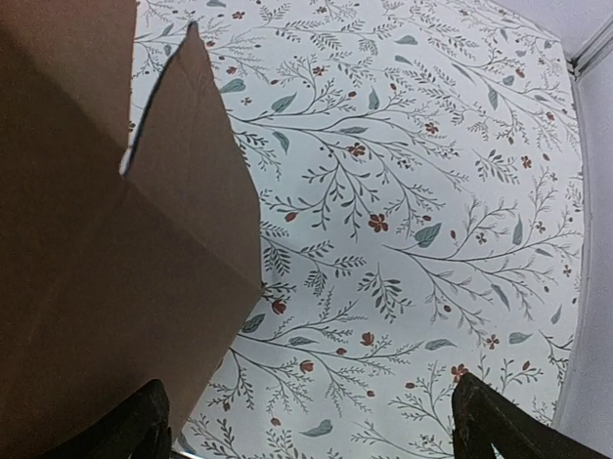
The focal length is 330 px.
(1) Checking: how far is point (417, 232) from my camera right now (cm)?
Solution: It's roughly 30.0 cm from the lens.
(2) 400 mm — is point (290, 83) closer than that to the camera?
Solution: yes
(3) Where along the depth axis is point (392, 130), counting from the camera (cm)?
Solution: Estimated at 32.6 cm.
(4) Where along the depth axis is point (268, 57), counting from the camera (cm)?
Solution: The depth is 34.3 cm.
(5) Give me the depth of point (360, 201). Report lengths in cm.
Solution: The camera is 30.4 cm from point (360, 201).
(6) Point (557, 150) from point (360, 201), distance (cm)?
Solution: About 28.6 cm apart.
